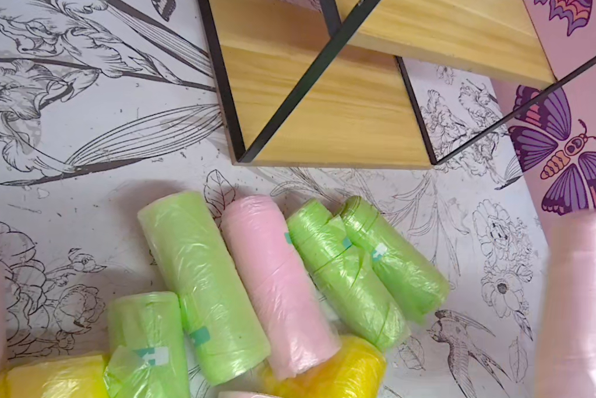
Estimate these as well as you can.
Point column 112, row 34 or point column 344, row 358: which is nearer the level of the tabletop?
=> point column 112, row 34
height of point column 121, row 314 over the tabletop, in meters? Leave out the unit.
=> 0.047
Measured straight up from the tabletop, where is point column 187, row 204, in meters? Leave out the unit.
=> 0.044
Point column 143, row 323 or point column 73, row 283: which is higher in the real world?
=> point column 143, row 323
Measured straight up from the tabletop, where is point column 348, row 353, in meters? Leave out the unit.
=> 0.042
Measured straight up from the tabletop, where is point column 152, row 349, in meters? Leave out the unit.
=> 0.051
